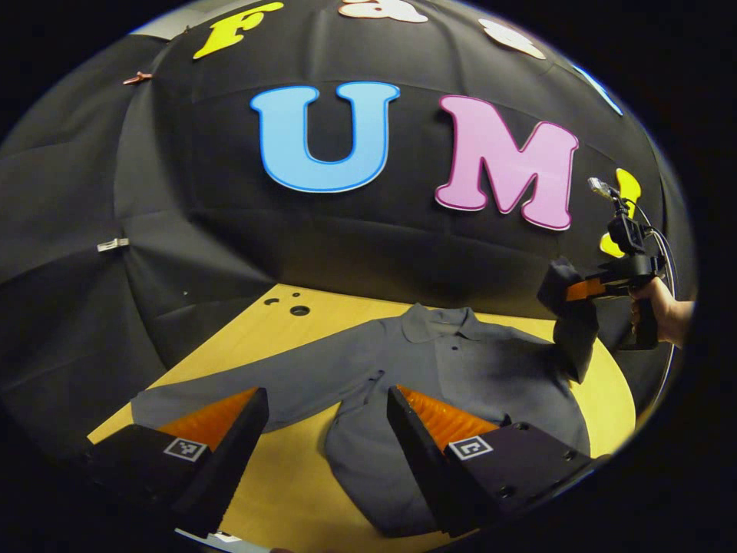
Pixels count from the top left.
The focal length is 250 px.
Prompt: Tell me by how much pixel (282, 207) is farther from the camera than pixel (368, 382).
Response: ~0.177 m

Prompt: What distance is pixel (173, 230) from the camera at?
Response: ~0.560 m

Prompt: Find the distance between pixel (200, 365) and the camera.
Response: ~0.369 m

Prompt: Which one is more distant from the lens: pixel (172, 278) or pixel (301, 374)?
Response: Pixel (172, 278)

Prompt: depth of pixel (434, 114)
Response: ~0.401 m

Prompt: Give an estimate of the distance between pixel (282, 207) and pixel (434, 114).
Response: ~0.443 m

